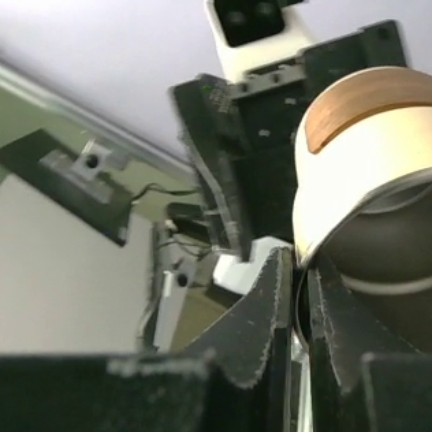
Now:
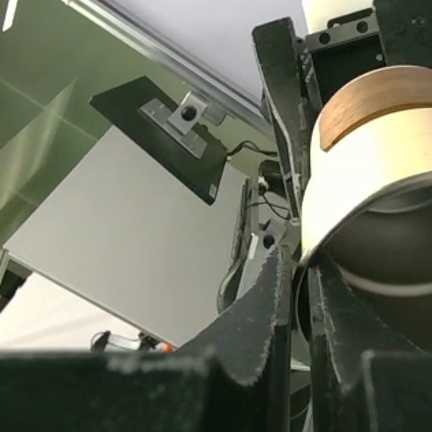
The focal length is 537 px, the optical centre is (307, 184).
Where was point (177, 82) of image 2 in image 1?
[76, 132]
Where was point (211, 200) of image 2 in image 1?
[122, 242]
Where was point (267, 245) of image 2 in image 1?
[179, 282]
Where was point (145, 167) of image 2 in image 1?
[42, 223]
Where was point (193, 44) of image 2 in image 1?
[92, 94]
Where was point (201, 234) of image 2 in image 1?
[108, 287]
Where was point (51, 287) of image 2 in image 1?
out of view
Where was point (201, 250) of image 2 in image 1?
[109, 304]
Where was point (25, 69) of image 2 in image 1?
out of view
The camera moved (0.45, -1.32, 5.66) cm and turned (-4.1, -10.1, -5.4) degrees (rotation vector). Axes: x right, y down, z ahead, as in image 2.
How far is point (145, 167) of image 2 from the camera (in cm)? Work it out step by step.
Match in image 1: (42, 223)
Lens distortion: small
Corrected for the turn = (42, 223) rotated by (4.1, 10.1, 5.4) degrees = (151, 164)
Shift in x = 151 - 145 = 6 px, too small to triangulate
Depth by eye ≈ 254.2 cm
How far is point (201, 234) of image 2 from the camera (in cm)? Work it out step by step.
Match in image 1: (108, 287)
Lens distortion: small
Corrected for the turn = (108, 287) rotated by (4.1, 10.1, 5.4) degrees = (205, 230)
Shift in x = 205 - 201 = 4 px, too small to triangulate
Depth by eye ≈ 248.5 cm
